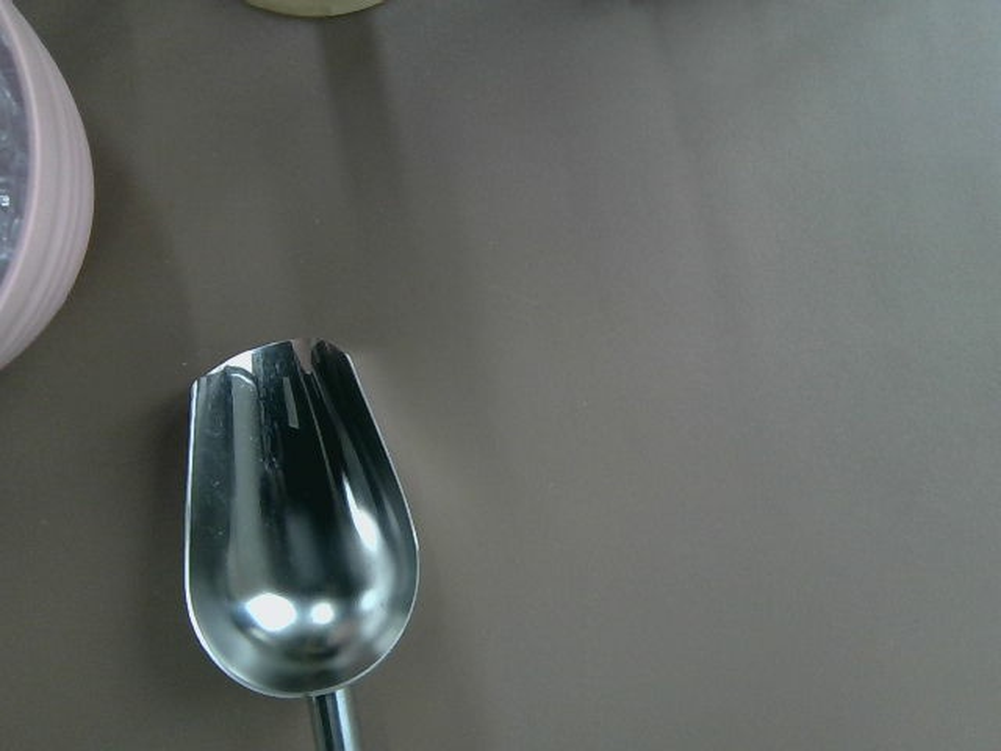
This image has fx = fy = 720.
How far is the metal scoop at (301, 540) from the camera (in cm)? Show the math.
Physical size ≈ 14.9 cm
Endpoints: (301, 341), (301, 697)
Size in pixels = 697 − 341 = 356 px
Distance = focal length × physical size ÷ size in pixels = 720 × 14.9 ÷ 356 = 30.1 cm
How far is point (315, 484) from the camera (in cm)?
31.7
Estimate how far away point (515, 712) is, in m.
0.338
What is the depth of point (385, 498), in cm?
31.2
